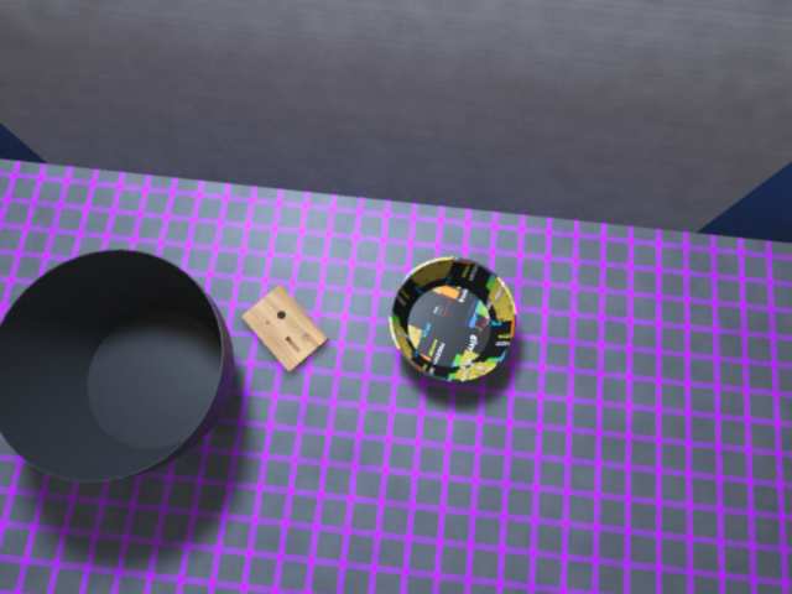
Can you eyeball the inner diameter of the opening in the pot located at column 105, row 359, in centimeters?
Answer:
23
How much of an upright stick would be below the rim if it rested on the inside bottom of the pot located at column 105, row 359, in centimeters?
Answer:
13
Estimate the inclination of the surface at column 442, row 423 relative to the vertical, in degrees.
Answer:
90
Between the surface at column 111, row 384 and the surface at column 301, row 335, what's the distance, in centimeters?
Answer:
23
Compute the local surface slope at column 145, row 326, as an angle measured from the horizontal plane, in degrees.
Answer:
0
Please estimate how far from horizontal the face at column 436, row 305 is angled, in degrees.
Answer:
0
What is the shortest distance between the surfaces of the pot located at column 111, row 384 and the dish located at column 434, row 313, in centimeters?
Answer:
17
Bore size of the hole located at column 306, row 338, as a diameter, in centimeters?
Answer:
1
